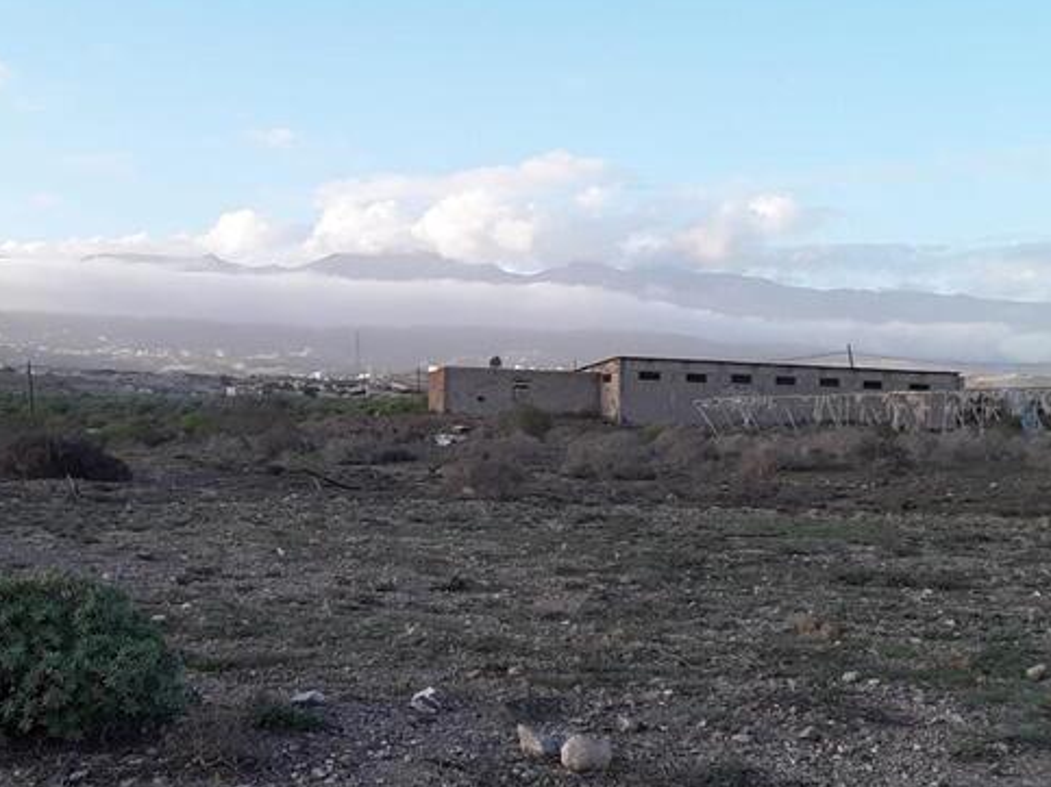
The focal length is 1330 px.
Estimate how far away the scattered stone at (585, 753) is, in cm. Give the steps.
Edges: (558, 753), (612, 753)
Actual size ≈ 26.1 cm
Size in pixels = 612 - 558 = 54 px
Depth = focal length * actual size / size in pixels = 1330 * 26.1 / 54 = 642.8 cm
